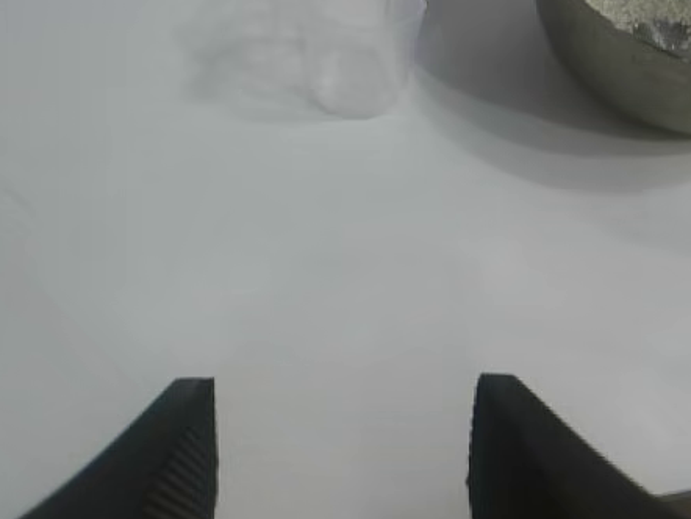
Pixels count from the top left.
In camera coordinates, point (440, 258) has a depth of 42 cm.
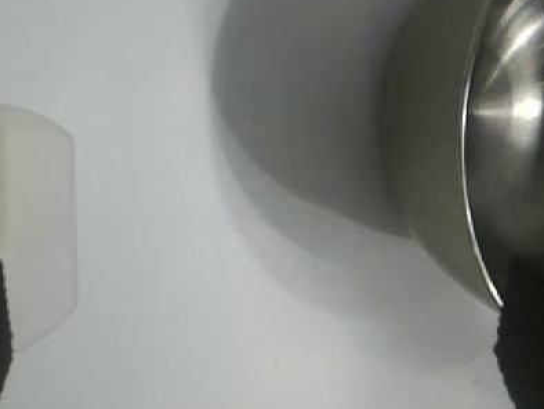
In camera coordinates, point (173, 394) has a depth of 34 cm.
